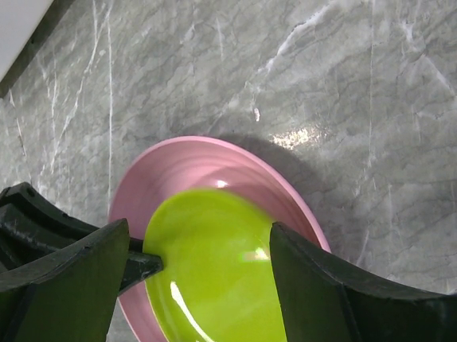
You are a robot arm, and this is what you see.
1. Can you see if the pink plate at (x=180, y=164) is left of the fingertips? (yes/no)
yes
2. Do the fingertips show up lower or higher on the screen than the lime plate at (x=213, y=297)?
higher
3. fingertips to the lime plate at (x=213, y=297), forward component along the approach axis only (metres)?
0.006 m
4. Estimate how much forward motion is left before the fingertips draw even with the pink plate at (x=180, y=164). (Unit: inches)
3.4 in
